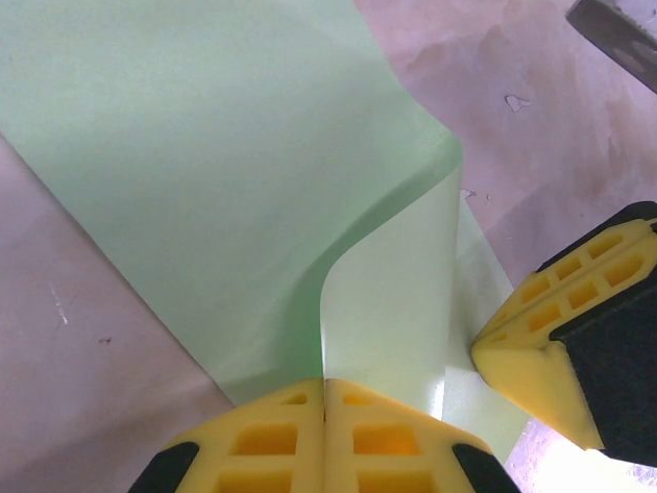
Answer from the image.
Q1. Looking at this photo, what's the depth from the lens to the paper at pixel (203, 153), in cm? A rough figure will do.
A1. 10cm

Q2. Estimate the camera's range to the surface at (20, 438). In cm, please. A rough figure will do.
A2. 7cm

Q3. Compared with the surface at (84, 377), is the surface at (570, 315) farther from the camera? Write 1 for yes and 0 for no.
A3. 1

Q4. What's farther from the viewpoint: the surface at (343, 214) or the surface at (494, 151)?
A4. the surface at (494, 151)

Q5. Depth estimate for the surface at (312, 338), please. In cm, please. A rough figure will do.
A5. 11cm

